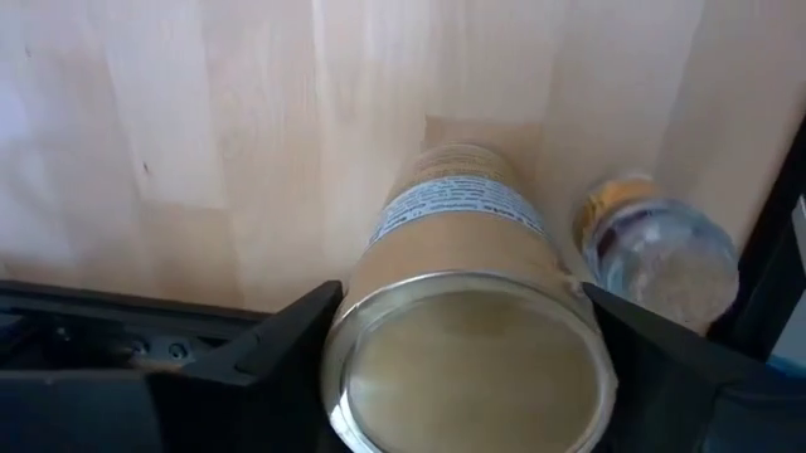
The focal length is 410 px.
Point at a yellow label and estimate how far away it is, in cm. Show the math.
Location: (616, 195)
Edges: (573, 230), (644, 179)
Size in the image = √((644 − 573)² + (230 − 179)²) = 87 px
Actual size ≈ 3.3 cm
Depth = focal length × actual size / size in the image = 410 × 3.3 / 87 = 15.6 cm
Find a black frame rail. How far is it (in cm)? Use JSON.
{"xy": [775, 253], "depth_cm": 16.9}
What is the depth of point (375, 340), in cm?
8.0
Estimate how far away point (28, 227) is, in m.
0.219
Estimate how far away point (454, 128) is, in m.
0.169
